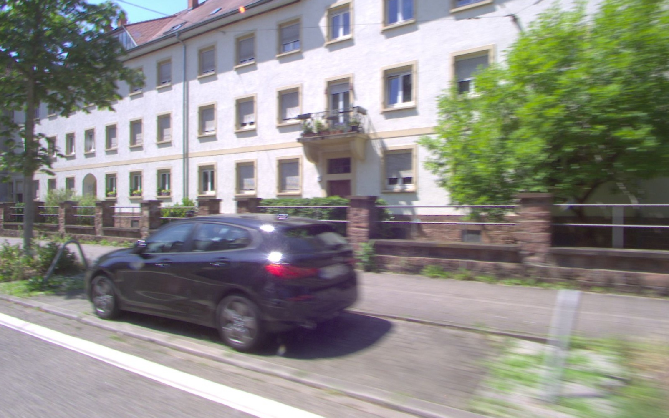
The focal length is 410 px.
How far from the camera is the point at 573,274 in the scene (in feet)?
22.5

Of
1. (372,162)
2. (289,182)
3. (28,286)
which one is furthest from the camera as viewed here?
(289,182)

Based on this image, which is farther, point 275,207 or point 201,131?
point 201,131

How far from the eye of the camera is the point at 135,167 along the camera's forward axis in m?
24.8

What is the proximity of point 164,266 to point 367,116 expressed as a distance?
12.1 m

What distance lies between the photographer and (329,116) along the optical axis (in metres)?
17.1

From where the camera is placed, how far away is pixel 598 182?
9.61 m

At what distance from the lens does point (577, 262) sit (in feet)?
22.6

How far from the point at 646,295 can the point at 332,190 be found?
12.1 meters

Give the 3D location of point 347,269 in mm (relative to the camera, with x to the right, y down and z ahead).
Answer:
(155, 696, 4918)

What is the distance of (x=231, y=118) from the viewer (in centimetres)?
2021

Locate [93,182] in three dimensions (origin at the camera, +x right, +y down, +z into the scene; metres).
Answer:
(-16.54, -1.79, 28.44)

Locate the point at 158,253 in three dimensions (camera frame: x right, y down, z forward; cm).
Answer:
(-225, 55, 530)

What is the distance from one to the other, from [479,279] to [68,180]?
3098cm

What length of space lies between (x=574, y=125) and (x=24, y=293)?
11348mm

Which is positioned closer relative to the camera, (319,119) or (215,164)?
(319,119)

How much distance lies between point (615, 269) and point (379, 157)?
32.6 ft

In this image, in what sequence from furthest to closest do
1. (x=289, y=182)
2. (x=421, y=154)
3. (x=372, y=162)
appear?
(x=289, y=182) → (x=372, y=162) → (x=421, y=154)

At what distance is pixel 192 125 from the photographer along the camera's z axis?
71.6 feet

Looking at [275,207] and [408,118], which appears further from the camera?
[408,118]

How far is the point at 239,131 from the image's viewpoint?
65.0 ft

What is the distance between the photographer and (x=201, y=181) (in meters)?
21.6

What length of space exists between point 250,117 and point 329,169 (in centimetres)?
534
